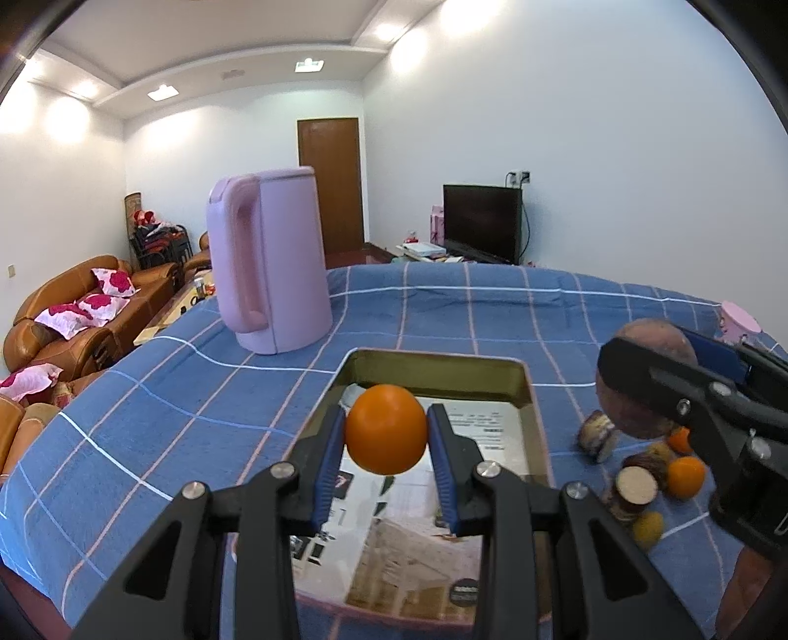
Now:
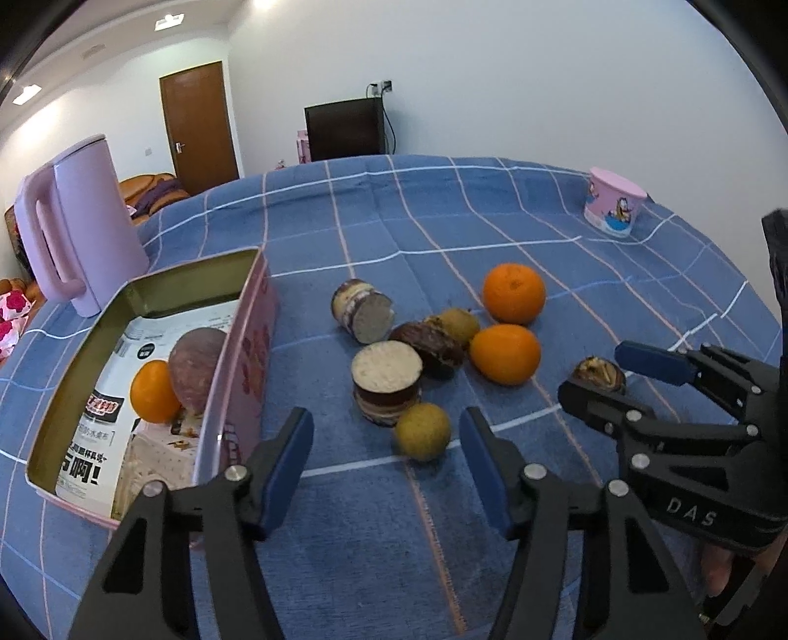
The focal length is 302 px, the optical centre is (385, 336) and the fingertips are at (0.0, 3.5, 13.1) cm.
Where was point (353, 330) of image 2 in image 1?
[599, 453]
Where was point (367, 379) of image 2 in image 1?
[630, 494]
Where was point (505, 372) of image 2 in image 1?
[683, 489]
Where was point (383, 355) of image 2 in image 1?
[635, 477]
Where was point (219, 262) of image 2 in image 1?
[477, 363]
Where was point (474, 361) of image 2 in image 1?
[667, 481]
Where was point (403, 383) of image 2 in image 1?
[649, 498]
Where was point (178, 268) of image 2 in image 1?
[428, 354]
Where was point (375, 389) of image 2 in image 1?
[635, 501]
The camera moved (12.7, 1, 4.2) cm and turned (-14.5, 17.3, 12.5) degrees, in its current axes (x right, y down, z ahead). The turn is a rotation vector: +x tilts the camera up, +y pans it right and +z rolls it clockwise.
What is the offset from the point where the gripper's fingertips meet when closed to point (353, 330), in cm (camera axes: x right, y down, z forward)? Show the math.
Same point in image 1: (599, 453)
Lens distortion: too large to triangulate
Estimated depth ≈ 18.0 cm
Right of the camera = (x − centre x) × depth / focal length = (353 − 385) × 18.0 / 302 = -1.9 cm
Down from the camera = (y − centre y) × depth / focal length = (330 − 336) × 18.0 / 302 = -0.4 cm
From the fingertips = (right, down, depth) − fingertips = (-1.9, -0.4, 18.0) − (0.0, 3.5, 13.1) = (-1.9, -3.9, 4.9) cm
Between the fingers? no
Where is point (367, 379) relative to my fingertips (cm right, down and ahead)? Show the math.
Same point in image 1: (630, 494)
Lens distortion: too large to triangulate
Estimated depth ≈ 13.7 cm
Right of the camera = (x − centre x) × depth / focal length = (367 − 385) × 13.7 / 302 = -0.8 cm
Down from the camera = (y − centre y) × depth / focal length = (379 − 336) × 13.7 / 302 = 2.0 cm
From the fingertips = (right, down, depth) − fingertips = (-0.8, 2.0, 13.7) − (0.0, 3.5, 13.1) = (-0.8, -1.5, 0.6) cm
Between the fingers? maybe
